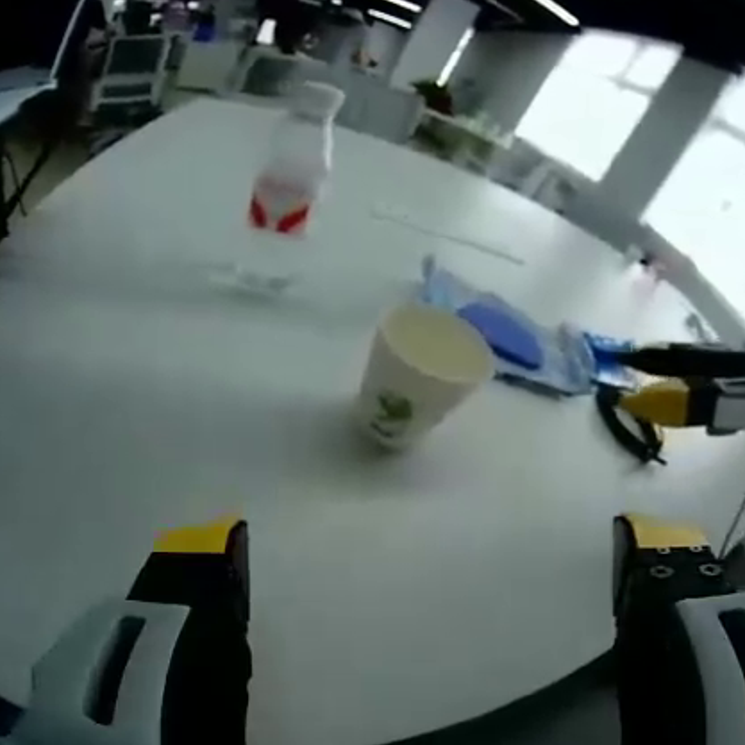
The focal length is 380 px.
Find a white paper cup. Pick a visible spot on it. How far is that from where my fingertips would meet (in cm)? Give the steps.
Where the fingertips would meet: at (411, 508), depth: about 12.4 cm
White paper cup: at (392, 410), depth: about 22.2 cm
Forward = object depth - fingertip depth = 22.2 - 12.4 = 9.8 cm
Right of the fingertips: about -1.3 cm
Down from the fingertips: about -2.3 cm
Total distance = sqrt(forward^2 + right^2 + down^2) = sqrt(9.8^2 + (-1.3)^2 + (-2.3)^2) = 10.1 cm
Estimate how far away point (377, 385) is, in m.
0.220
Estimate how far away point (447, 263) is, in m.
0.501
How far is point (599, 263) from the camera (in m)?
1.001
